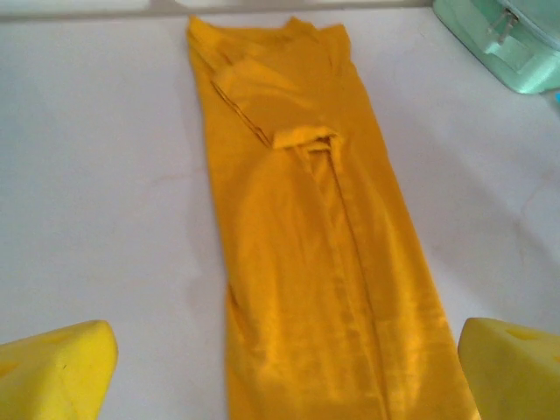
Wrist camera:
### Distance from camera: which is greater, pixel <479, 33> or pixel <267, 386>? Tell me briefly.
The more distant is pixel <479, 33>.

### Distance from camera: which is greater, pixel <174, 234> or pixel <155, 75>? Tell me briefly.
The more distant is pixel <155, 75>.

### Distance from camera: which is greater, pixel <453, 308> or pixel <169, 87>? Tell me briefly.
The more distant is pixel <169, 87>.

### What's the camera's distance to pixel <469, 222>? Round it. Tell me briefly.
0.41 m.

